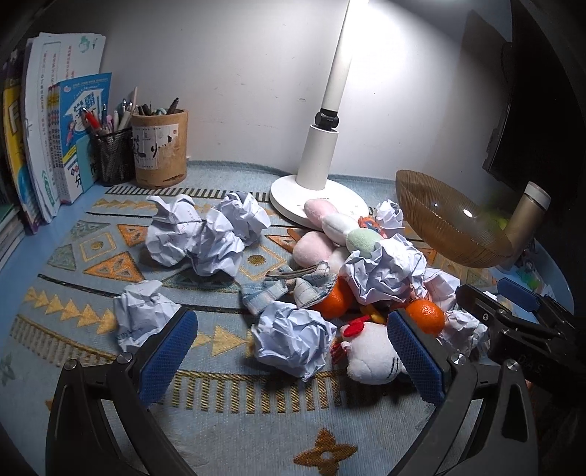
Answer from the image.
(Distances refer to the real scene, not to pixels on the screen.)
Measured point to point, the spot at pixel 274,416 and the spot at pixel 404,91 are 20.2 inches apart.
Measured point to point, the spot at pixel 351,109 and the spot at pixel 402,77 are 5.3 inches apart.
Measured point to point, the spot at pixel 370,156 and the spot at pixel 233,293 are 14.7 inches apart.
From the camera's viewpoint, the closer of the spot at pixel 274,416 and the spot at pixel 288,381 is the spot at pixel 274,416.
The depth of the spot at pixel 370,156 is 16.5 inches.
